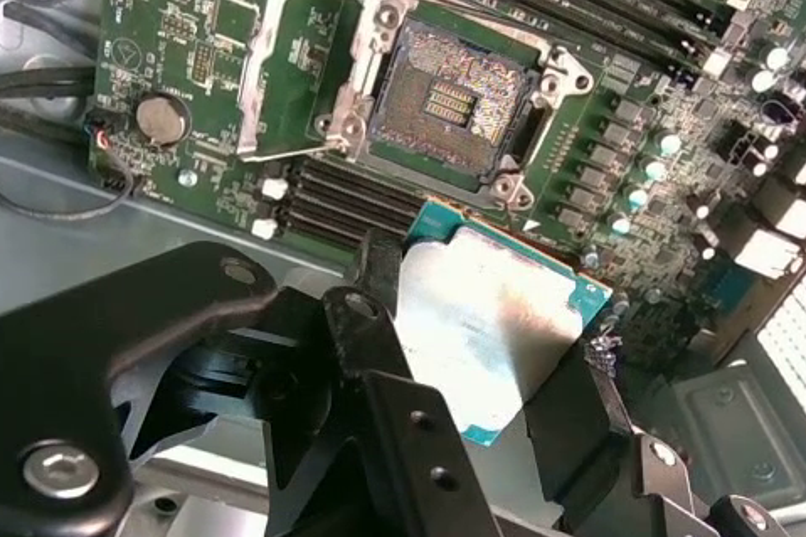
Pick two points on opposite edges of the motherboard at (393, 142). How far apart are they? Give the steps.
Physical span ≈ 29.0 cm
Opposite edges: (96, 142), (784, 142)
Span in the image = 784 - 96 = 688 px
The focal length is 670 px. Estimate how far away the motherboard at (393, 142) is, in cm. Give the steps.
Distance = focal length * physical span / span in the image = 670 * 29.0 / 688 = 28.2 cm
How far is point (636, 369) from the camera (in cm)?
35.5
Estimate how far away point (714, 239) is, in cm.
31.0
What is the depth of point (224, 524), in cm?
39.6
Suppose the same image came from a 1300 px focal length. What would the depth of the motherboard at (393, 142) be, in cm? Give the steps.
Distance = focal length * physical span / span in the image = 1300 * 29.0 / 688 = 54.8 cm
